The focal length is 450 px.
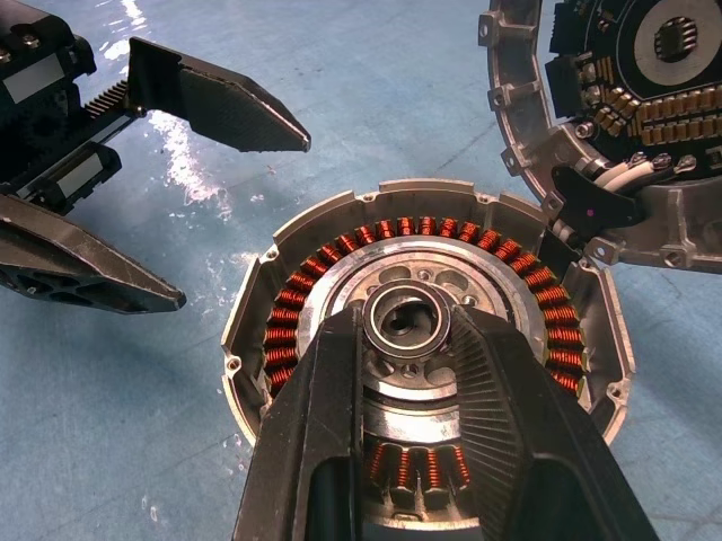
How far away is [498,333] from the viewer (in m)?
0.081

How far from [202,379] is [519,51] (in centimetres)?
13.2

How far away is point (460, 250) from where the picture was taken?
0.118m

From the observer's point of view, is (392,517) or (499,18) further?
(499,18)

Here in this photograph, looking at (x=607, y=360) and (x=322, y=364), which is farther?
(x=607, y=360)

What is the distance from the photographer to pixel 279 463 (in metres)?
0.059

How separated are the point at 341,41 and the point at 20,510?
0.284 meters

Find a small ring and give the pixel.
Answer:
(406, 320)

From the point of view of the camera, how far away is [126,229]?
196 millimetres

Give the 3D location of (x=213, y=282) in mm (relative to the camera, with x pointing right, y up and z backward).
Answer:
(-55, -4, -172)

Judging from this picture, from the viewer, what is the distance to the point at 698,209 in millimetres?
85

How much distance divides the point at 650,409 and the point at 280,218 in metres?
0.145

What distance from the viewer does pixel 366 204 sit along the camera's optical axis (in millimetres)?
129

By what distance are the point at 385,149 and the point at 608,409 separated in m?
0.152

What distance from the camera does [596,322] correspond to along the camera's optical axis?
10.1cm

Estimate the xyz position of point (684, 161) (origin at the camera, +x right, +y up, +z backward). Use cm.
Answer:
(6.3, 2.1, -8.5)

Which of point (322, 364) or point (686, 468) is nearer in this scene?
point (322, 364)

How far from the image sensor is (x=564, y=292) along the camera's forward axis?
108mm
